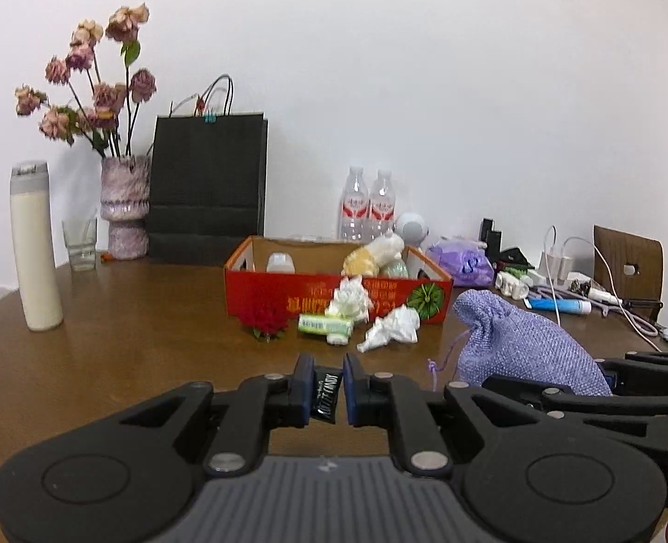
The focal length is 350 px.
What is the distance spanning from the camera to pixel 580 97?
789mm

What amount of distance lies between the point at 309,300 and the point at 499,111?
2.458ft

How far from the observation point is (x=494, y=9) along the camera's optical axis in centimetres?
70.2

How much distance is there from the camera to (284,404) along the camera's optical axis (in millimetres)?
93

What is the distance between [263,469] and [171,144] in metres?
0.753

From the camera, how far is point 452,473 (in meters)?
0.056

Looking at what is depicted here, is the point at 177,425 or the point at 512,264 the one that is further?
the point at 512,264

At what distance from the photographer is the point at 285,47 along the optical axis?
71.0 centimetres

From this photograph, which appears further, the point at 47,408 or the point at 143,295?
the point at 143,295

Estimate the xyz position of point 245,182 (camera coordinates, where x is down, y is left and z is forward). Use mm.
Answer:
(-184, 181, 683)

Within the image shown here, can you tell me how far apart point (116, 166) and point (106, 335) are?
445mm

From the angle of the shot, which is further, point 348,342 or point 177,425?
point 348,342

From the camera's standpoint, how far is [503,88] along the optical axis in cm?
77.6

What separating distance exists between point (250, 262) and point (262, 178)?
20.0 centimetres

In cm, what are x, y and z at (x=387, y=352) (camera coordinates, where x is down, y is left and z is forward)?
(10.0, -6.7, 41.8)

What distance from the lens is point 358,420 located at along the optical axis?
9.7cm

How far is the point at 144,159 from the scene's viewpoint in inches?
26.36

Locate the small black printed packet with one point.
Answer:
[325, 394]
